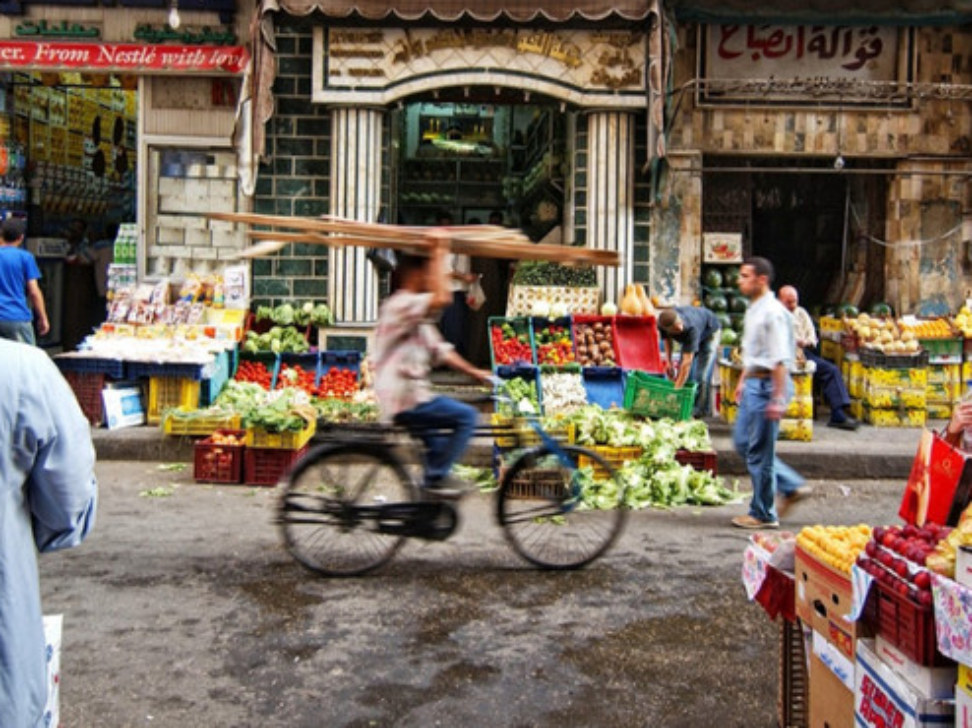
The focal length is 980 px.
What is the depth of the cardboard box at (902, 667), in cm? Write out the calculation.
Edge pixels: (859, 641), (955, 681)
Real size ~ 34.0 cm
Apparent size = sqrt((955 - 859)**2 + (681 - 641)**2) = 104 px
Distance from the camera = focal length * real size / apparent size = 980 * 34.0 / 104 = 320.4 cm
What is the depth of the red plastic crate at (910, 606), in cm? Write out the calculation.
Edge pixels: (860, 560), (949, 665)
Real size ~ 45.3 cm
Apparent size = sqrt((949 - 860)**2 + (665 - 560)**2) = 138 px
Distance from the camera = focal length * real size / apparent size = 980 * 45.3 / 138 = 321.7 cm
